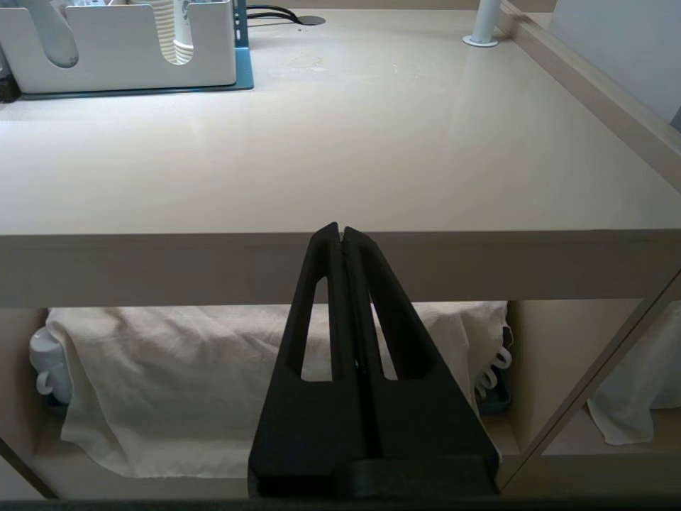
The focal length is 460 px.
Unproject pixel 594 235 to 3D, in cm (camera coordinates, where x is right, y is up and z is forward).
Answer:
(22.2, 1.8, 42.7)

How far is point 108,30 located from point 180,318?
0.405m

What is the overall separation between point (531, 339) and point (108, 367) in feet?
2.138

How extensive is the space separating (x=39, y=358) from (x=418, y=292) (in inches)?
22.57

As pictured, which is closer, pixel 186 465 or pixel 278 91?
pixel 278 91

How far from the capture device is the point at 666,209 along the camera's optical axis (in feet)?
1.483

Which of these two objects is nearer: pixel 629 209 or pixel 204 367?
pixel 629 209

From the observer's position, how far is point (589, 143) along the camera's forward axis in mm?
542

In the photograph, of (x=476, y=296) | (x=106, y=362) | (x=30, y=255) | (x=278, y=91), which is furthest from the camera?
(x=106, y=362)

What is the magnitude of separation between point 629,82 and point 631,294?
268 millimetres

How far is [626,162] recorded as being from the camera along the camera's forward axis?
51.3 centimetres

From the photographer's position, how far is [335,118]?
0.553 m

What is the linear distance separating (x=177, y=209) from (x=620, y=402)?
2.616ft

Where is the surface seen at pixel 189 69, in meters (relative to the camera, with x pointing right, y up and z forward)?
(-0.192, 0.234, 0.571)

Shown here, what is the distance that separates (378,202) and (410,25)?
54.2 cm

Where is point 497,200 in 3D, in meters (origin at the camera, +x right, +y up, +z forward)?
(0.145, 0.051, 0.446)

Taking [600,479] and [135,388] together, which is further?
[600,479]

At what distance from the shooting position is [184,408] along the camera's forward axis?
72.6cm

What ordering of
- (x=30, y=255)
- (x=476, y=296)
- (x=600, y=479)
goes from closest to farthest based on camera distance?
(x=30, y=255) < (x=476, y=296) < (x=600, y=479)

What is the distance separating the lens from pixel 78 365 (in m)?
0.670

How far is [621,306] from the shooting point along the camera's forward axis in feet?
1.794

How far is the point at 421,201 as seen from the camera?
0.437 meters

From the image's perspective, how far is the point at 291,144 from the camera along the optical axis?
19.74 inches
